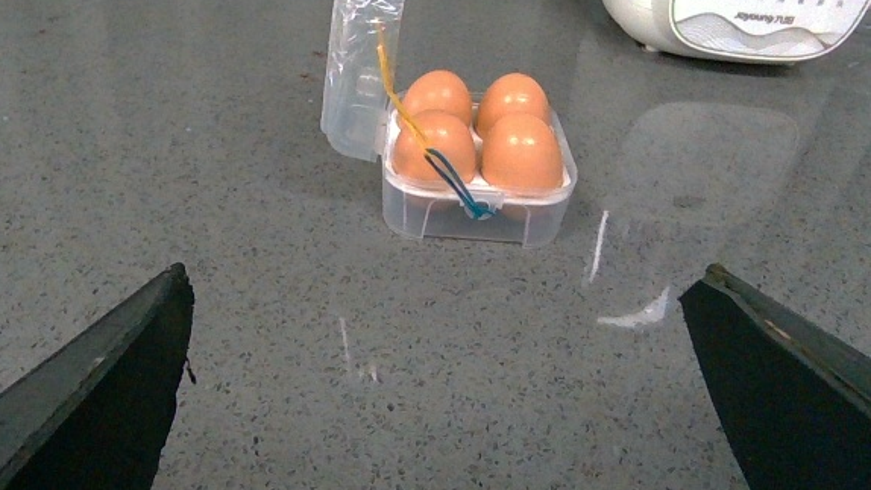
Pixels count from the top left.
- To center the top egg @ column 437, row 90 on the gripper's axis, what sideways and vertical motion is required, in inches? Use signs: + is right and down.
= [0.8, 2.5]
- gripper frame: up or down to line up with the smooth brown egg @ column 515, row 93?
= down
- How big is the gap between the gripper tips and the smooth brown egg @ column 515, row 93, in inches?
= 9.6
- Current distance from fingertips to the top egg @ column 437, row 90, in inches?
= 9.3
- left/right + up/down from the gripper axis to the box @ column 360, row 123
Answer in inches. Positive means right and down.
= [-0.8, 2.6]
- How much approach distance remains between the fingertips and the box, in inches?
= 7.6
